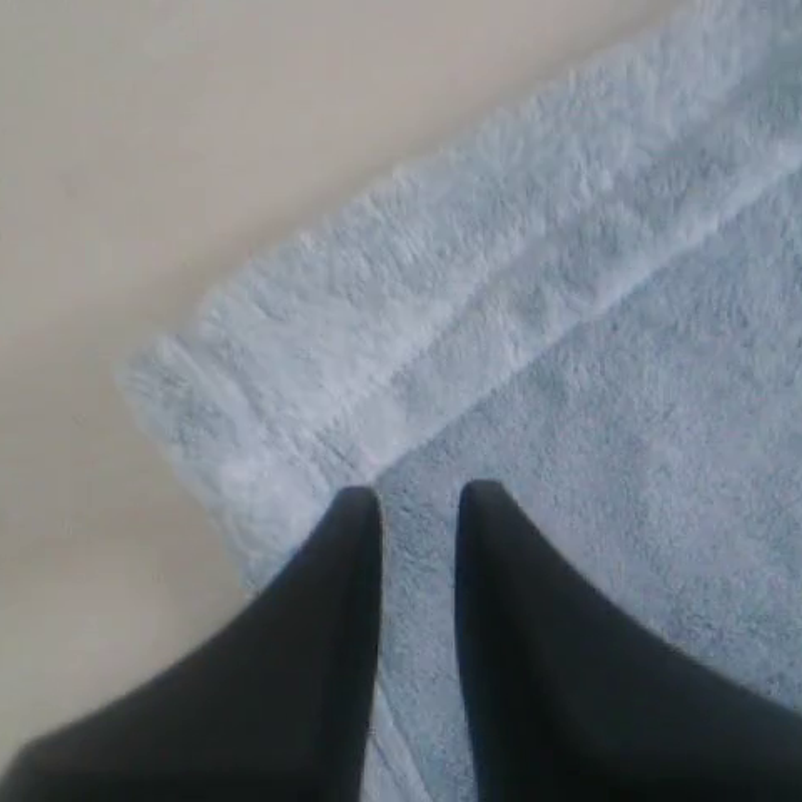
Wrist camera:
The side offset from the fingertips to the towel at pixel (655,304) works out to fifty-five millimetres to the right.
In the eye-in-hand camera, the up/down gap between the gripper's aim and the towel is sixteen millimetres up.
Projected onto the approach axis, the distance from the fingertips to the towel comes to eighty-seven millimetres.
